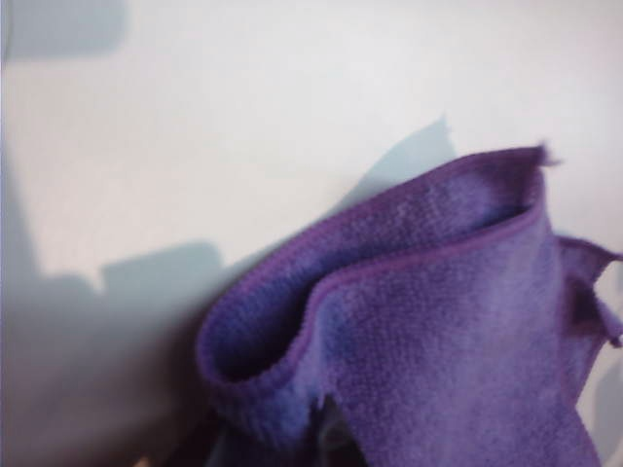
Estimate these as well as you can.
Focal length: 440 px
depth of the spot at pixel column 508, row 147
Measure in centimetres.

15.2 centimetres

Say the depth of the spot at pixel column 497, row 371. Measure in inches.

5.9 inches

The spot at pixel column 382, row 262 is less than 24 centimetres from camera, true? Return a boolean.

true

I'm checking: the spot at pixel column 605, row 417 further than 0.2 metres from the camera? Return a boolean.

true

